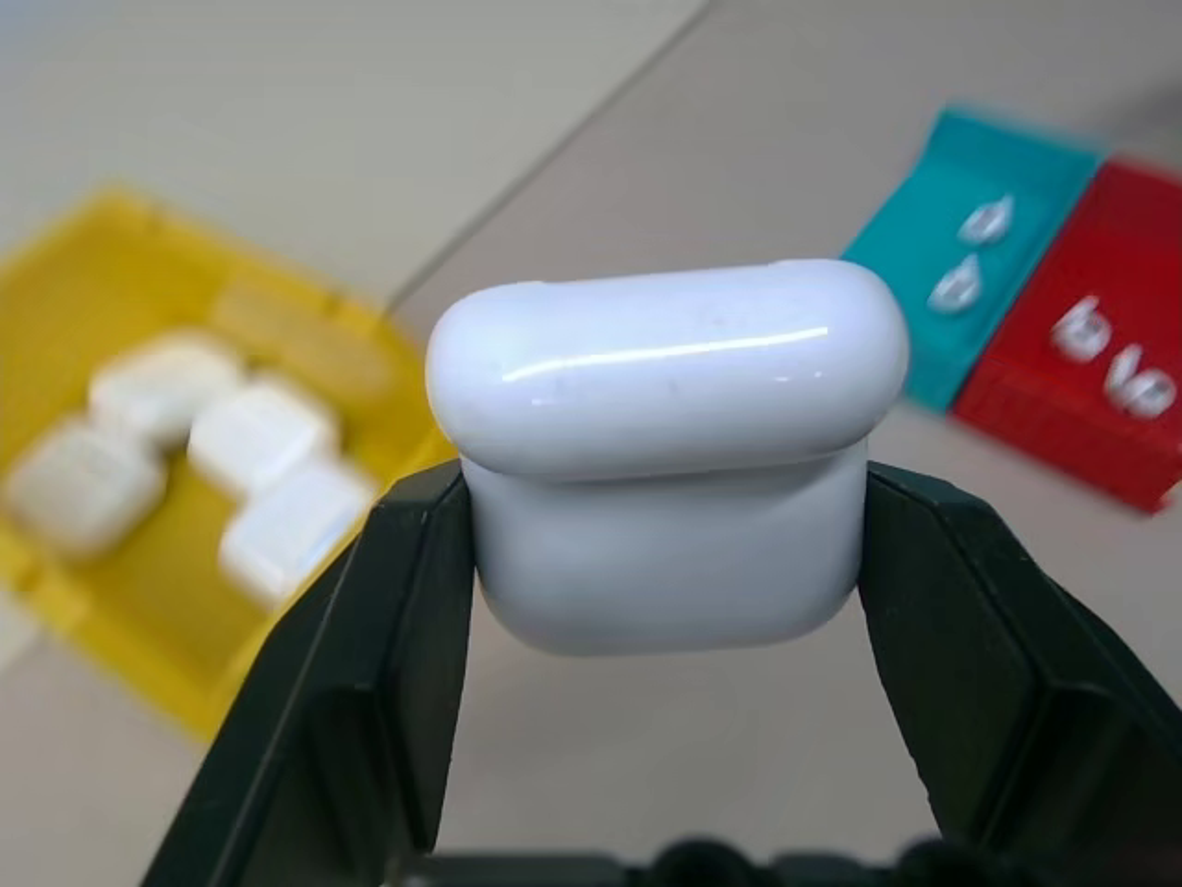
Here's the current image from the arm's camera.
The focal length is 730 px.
How wide should I open the fingers to get around the white case?
[A] 23mm
[B] 47mm
-> [B] 47mm
What's the distance from my viewpoint to the white case?
[A] 320mm
[B] 157mm
[C] 38mm
[D] 77mm
-> [D] 77mm
